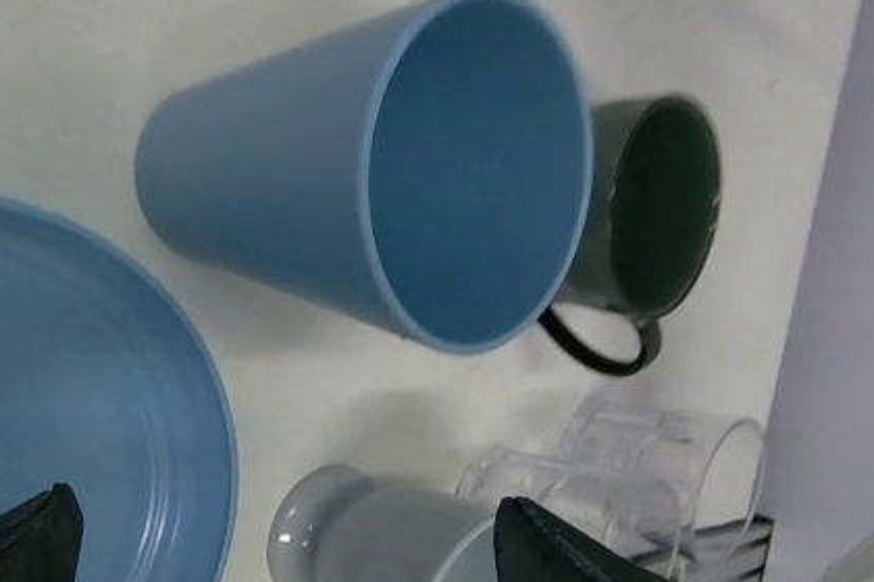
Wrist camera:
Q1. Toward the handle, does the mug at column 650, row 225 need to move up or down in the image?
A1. Down

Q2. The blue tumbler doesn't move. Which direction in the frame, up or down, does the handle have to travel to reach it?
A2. Up

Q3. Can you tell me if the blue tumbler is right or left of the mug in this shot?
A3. Left

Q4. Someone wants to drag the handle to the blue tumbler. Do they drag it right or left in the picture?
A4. Left

